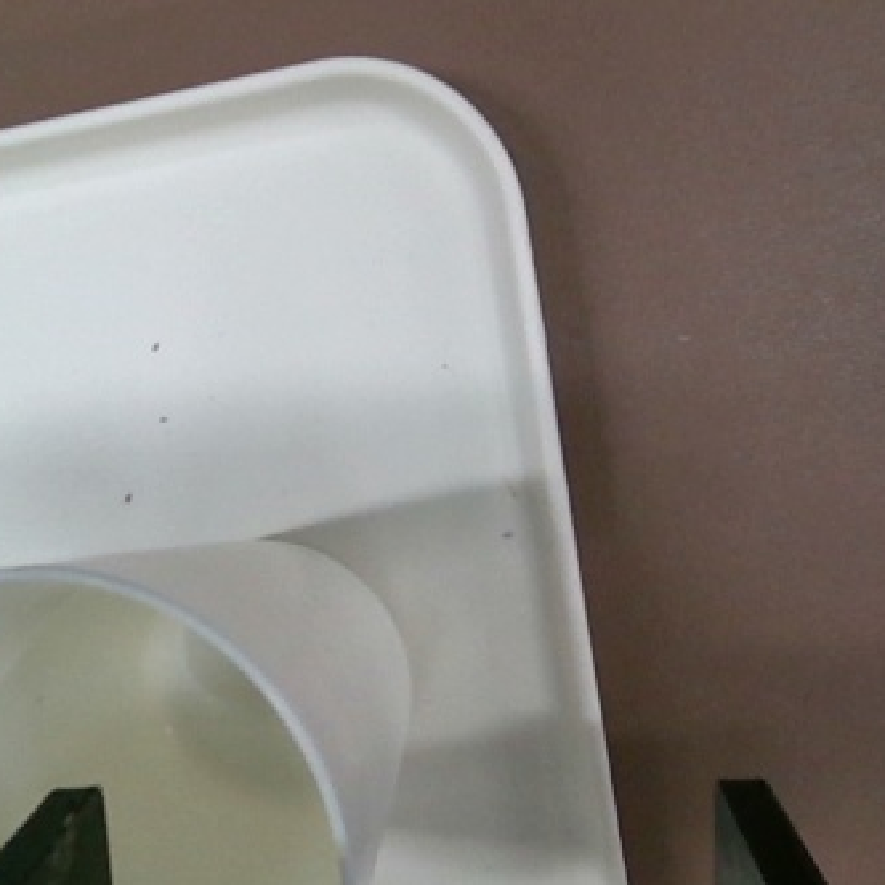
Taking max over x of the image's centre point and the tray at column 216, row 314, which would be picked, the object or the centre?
the centre
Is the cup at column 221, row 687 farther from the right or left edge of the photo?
right
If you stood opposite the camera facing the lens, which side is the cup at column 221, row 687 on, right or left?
right
